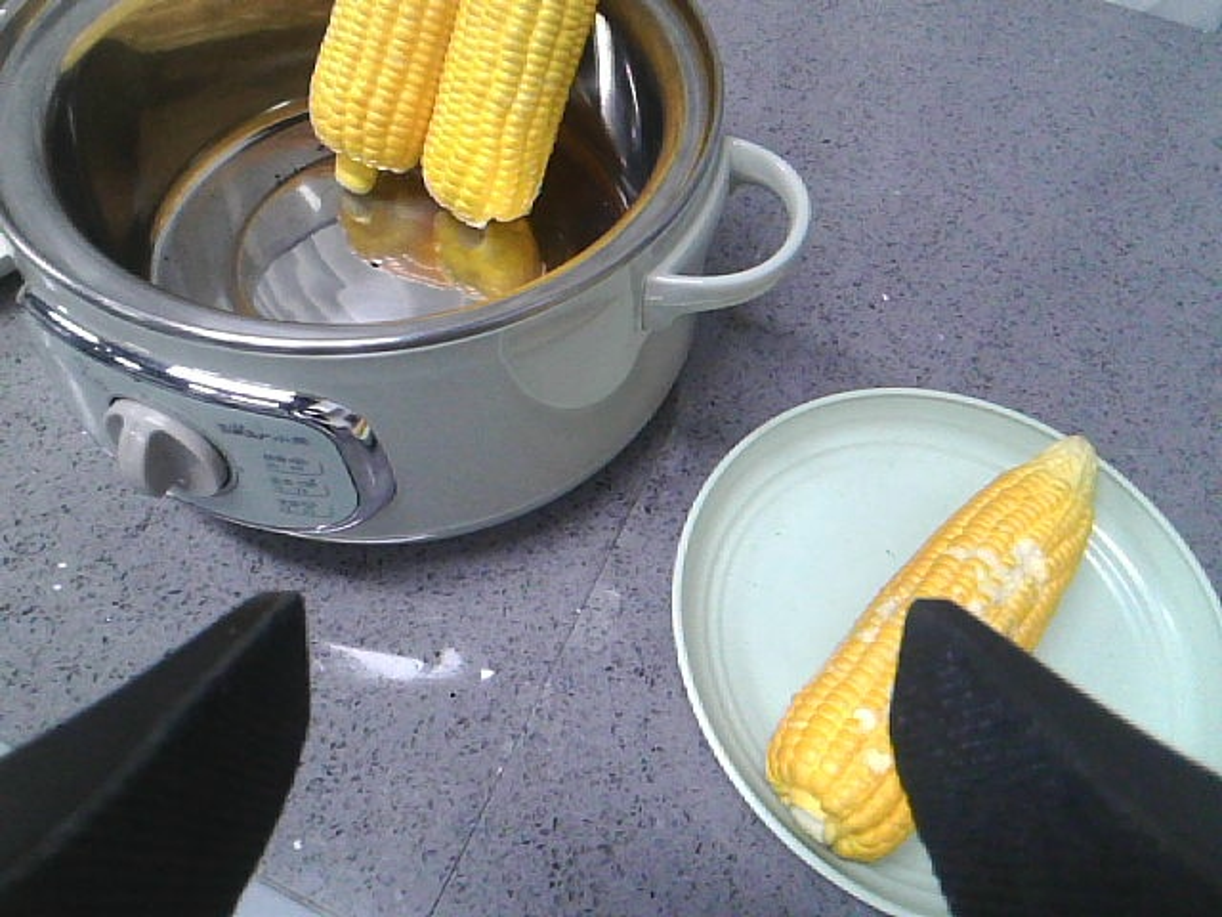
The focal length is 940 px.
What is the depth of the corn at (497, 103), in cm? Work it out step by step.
Real size ≈ 4.6 cm
Edges: (440, 88), (560, 120)
Size in the image = √((560 - 440)² + (120 - 88)²) = 124 px
Depth = focal length × real size / size in the image = 940 × 4.6 / 124 = 34.9 cm
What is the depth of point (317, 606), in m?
0.35
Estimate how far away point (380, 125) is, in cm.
36.1
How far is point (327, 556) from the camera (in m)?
0.36
